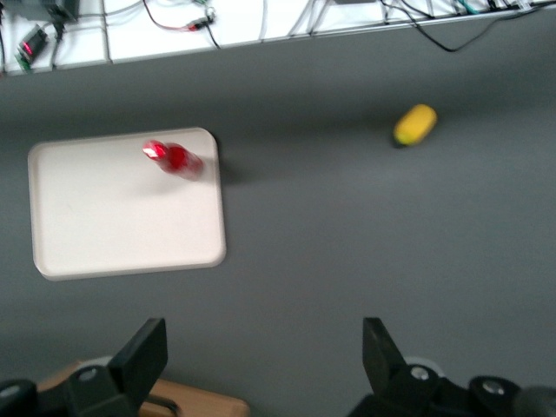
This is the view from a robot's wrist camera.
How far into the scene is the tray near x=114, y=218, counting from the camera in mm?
That's 667 mm.

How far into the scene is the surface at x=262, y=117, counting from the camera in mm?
That's 660 mm.

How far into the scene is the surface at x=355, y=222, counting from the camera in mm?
That's 640 mm.

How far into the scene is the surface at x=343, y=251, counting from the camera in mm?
That's 640 mm.

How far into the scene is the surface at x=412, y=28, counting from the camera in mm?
That's 647 mm.

